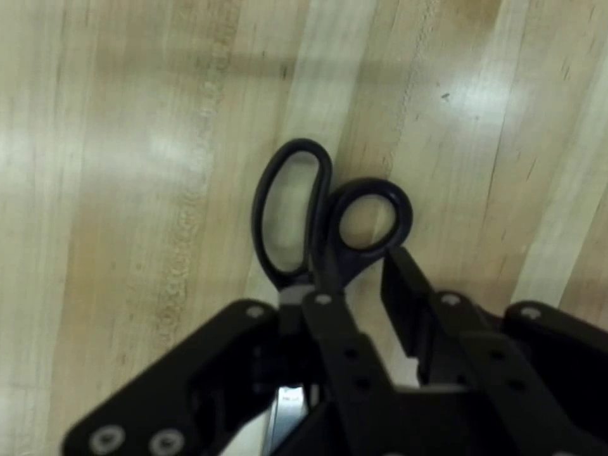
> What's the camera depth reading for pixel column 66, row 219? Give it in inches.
7.7 inches
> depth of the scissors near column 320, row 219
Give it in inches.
8.1 inches
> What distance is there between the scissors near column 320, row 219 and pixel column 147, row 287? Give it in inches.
3.3 inches
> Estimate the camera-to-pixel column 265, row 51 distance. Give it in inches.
7.5 inches
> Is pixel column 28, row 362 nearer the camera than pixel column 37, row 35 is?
No
